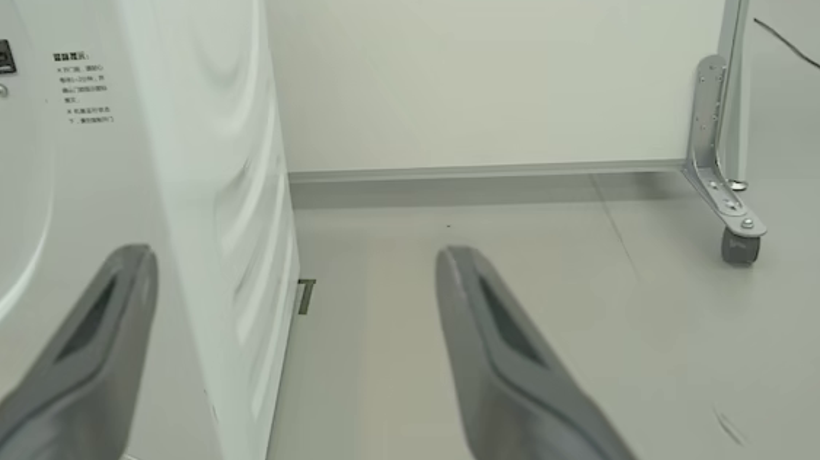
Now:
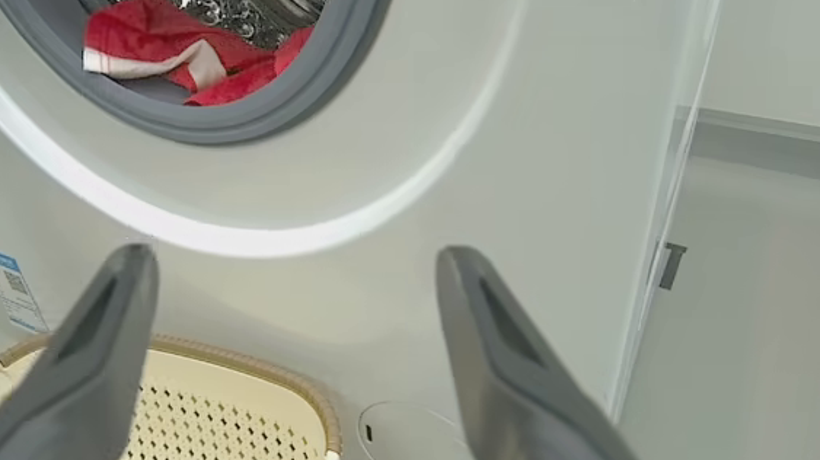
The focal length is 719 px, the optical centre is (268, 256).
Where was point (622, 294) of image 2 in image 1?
[190, 319]
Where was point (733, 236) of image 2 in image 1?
[349, 267]
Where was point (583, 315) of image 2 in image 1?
[172, 341]
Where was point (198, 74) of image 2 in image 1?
out of view
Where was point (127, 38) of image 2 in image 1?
out of view
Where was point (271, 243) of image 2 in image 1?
out of view
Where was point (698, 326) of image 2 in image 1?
[328, 340]
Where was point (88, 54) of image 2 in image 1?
out of view
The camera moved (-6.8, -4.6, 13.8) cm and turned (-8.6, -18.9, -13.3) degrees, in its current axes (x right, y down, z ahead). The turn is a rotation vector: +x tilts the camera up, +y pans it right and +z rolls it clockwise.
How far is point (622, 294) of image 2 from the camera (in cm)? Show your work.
In image 1: (190, 319)
Lens distortion: small
Without the rotation = (190, 319) rotated by (8.6, 18.9, 13.3) degrees = (428, 219)
Shift in x = 428 − 622 = -194 px
Pixels from centre = 428 − 268 = 160 px
Depth = (focal length × move right − pixels from centre × move ahead) / shift = (719 × (-6.8) − 160 × 13.8) / (-194) = (-4889.2 − 2208) / (-194) = -7097.2 / (-194) = 36.6 cm
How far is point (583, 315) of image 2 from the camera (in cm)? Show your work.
In image 1: (172, 341)
Lens distortion: small
Without the rotation = (172, 341) rotated by (8.6, 18.9, 13.3) degrees = (405, 236)
Shift in x = 405 − 583 = -178 px
Pixels from centre = 405 − 268 = 137 px
Depth = (focal length × move right − pixels from centre × move ahead) / shift = (719 × (-6.8) − 137 × 13.8) / (-178) = (-4889.2 − 1890.6) / (-178) = -6779.8 / (-178) = 38.1 cm
